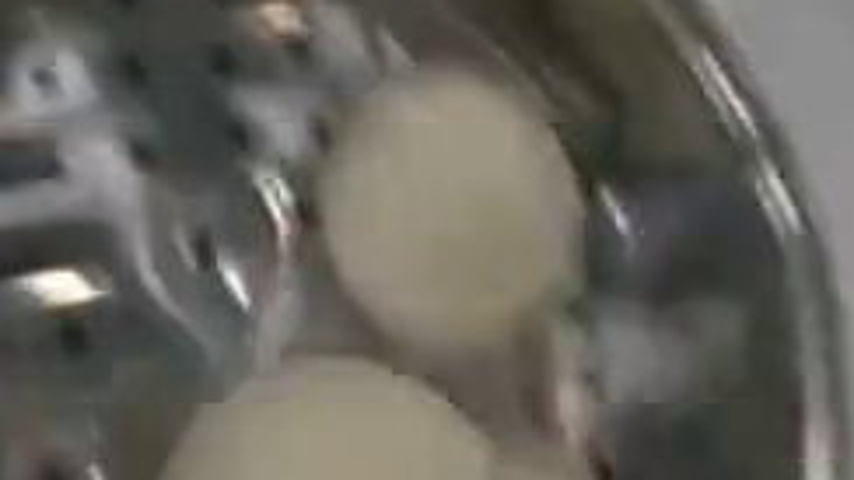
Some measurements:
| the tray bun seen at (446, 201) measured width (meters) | 0.07 |
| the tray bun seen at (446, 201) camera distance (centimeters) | 30 |
